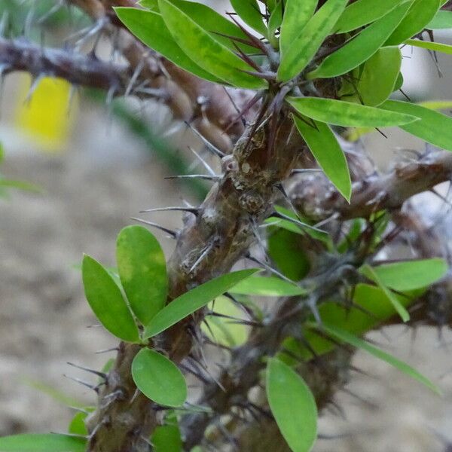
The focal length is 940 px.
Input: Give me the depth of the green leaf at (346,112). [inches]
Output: 10 in
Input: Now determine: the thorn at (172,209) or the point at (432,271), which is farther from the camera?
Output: the point at (432,271)
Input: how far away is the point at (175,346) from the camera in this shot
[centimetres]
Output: 32 cm
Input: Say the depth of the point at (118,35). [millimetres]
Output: 432 mm
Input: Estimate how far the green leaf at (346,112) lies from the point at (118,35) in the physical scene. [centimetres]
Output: 20 cm
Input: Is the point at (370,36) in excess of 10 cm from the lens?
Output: yep
